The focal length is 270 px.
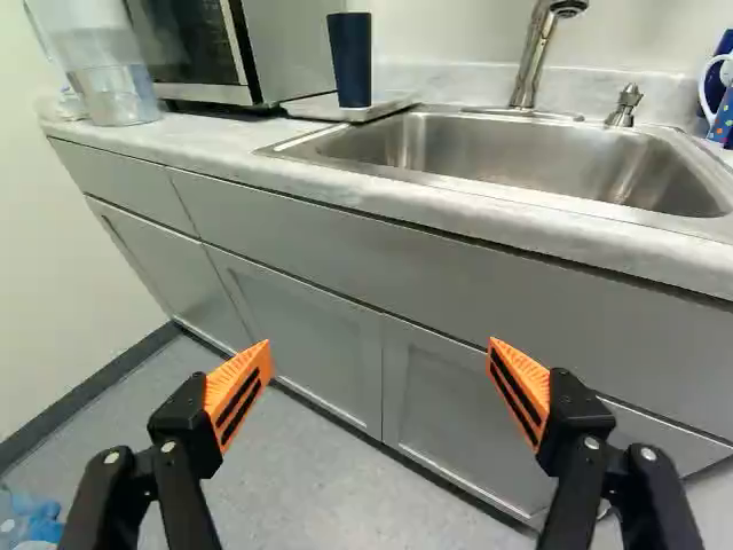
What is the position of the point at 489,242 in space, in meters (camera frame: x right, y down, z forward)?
(0.118, -0.046, 0.285)

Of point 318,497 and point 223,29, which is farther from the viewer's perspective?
point 318,497

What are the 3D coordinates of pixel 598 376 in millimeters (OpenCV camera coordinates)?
(260, 106, 318)

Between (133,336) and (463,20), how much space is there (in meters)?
1.49

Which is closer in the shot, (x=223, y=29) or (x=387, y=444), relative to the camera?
(x=223, y=29)

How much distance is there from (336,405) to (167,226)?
0.64 m

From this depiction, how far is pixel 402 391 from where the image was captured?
22.83 inches

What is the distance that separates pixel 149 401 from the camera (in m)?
0.94

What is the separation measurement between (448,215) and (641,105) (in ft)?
2.08

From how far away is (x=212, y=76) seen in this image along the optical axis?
567 mm

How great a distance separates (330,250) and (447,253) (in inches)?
7.04

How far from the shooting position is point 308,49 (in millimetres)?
622

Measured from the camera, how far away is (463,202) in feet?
0.90

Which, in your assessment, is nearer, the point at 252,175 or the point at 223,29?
the point at 252,175

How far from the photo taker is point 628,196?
1.681ft

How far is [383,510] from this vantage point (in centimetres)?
71.3

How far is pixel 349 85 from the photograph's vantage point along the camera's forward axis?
21.53 inches
